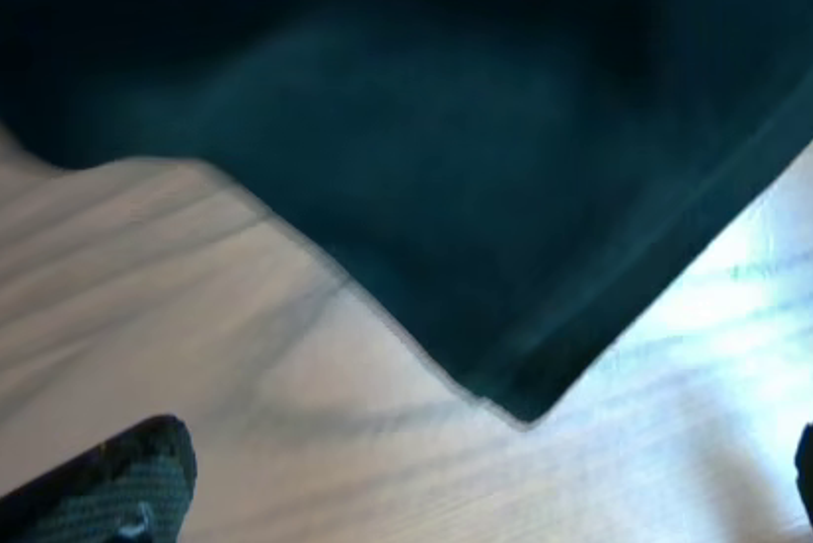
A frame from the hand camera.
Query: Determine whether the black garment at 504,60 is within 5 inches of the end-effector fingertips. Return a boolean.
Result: True
